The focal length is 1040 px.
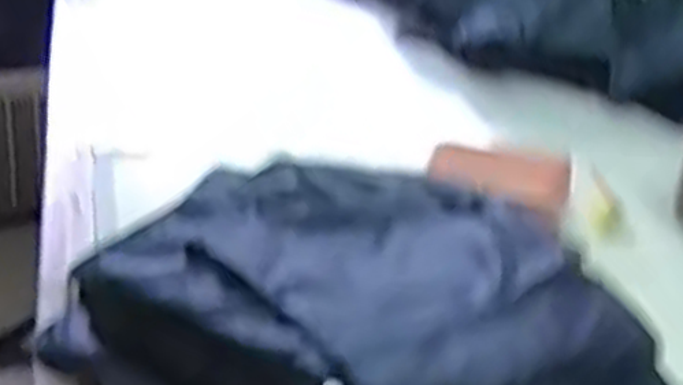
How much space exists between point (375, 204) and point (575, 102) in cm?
60.9

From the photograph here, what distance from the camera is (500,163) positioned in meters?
1.125

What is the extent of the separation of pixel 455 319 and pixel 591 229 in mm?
374

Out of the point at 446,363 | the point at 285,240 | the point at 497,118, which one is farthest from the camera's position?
the point at 497,118

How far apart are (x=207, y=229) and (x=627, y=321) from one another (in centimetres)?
37.0

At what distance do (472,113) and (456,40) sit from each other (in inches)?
4.38

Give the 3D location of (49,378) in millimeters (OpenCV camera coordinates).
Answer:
(-233, 149, 853)

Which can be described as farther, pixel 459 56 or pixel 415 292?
pixel 459 56

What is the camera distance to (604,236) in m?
1.136

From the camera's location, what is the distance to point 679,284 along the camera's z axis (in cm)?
108.3

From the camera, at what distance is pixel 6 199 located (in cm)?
249.1

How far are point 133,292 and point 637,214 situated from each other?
61.1 cm

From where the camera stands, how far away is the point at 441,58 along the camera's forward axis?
1626 millimetres

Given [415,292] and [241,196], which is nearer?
[415,292]

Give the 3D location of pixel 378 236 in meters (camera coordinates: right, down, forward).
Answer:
(0.033, 0.039, 0.929)

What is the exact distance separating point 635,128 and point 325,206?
631 millimetres

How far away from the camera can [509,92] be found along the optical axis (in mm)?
1533

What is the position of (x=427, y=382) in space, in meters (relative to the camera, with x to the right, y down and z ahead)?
(0.060, 0.131, 0.716)

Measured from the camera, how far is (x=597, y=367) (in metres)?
0.770

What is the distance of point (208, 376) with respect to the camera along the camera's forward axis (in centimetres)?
77.9

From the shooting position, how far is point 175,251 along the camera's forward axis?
909 mm

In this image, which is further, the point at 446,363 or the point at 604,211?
the point at 604,211

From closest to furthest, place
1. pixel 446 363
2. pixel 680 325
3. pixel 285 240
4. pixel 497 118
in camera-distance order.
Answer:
pixel 446 363, pixel 285 240, pixel 680 325, pixel 497 118
